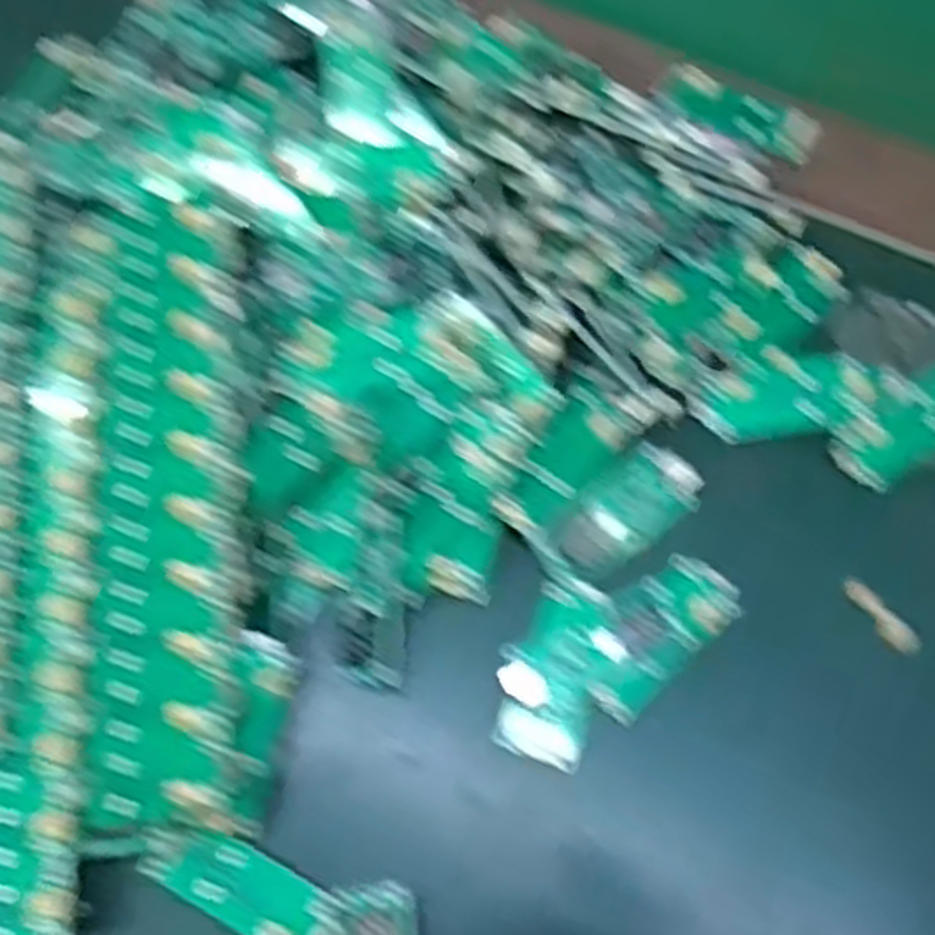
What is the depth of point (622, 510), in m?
0.326
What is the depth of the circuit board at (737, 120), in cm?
38.9
